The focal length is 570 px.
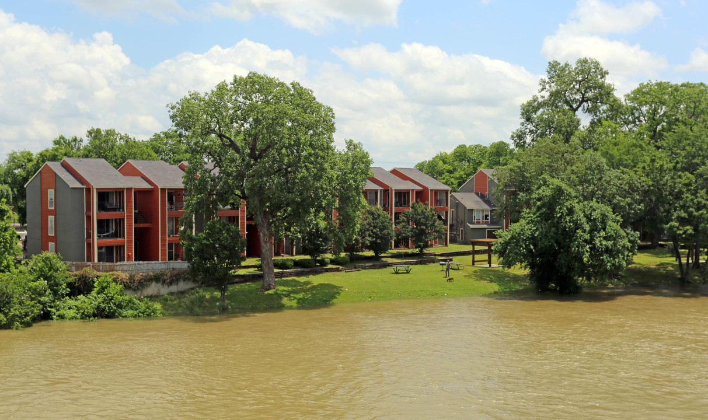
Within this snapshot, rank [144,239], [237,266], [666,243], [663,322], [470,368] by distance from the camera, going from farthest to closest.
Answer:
1. [666,243]
2. [144,239]
3. [237,266]
4. [663,322]
5. [470,368]

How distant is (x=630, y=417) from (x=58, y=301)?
3485 centimetres

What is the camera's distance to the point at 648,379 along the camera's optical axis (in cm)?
2581

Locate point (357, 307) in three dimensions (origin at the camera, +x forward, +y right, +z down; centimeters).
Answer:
(4359, 27, 749)

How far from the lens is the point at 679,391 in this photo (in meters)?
24.3

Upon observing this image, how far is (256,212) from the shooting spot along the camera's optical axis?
1731 inches

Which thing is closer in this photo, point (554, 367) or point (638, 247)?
point (554, 367)

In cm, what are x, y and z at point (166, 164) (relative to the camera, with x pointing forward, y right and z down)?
(6019, -2001, -482)

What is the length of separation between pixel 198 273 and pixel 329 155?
13.7 metres

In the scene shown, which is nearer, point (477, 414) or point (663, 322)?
point (477, 414)

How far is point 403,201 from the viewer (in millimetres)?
74312

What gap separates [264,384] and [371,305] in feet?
65.2

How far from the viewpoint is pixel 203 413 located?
2167cm

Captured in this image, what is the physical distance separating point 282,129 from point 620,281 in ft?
118

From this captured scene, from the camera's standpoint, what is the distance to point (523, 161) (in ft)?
206

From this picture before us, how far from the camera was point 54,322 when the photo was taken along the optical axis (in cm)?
3681

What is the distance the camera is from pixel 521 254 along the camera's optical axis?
160ft

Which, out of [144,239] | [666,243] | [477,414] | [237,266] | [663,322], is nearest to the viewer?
[477,414]

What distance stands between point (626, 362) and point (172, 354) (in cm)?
2348

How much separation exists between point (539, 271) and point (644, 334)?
1643cm

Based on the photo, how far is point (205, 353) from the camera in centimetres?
3025

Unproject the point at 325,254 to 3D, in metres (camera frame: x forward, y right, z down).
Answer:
(58.22, -2.95, 4.54)

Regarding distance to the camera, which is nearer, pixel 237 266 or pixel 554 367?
pixel 554 367
